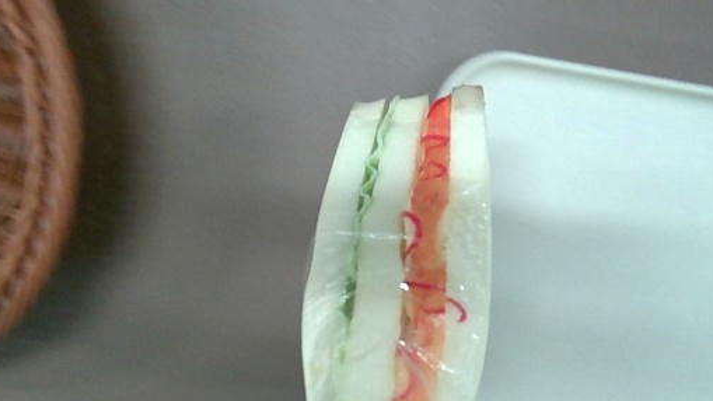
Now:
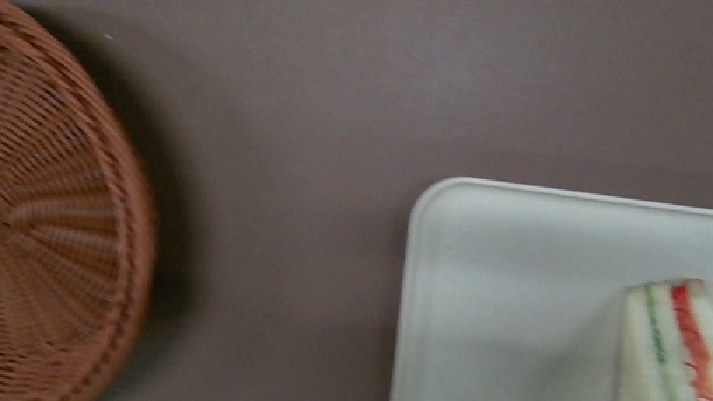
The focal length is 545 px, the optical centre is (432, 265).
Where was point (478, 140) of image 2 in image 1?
[524, 9]
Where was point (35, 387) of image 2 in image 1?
out of view
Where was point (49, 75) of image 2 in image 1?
out of view
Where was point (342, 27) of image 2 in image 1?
out of view
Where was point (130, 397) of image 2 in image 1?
[47, 352]
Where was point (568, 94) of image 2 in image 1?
out of view
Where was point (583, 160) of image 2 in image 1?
[653, 41]
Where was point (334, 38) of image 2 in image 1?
out of view
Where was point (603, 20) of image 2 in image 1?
out of view
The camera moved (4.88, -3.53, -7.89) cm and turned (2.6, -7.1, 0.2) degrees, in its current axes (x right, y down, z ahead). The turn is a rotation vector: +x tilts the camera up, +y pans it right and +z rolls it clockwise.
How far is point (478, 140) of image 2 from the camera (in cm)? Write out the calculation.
Same point in image 1: (524, 9)
Lens distortion: small
Without the rotation = (524, 9) rotated by (-2.6, 7.1, -0.2) degrees = (592, 31)
Disparity in x = 592 - 478 = 114 px
Pixels from centre = 592 - 432 = 160 px
Depth = (focal length × move right - pixels from centre × move ahead) / disparity = (545 × 4.88 - 160 × (-7.89)) / 114 = (2659.6 - (-1262.4)) / 114 = 3922 / 114 = 34.4 cm
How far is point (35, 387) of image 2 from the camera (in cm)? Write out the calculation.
Same point in image 1: out of view, so can't triangulate
Depth ≈ 37.7 cm
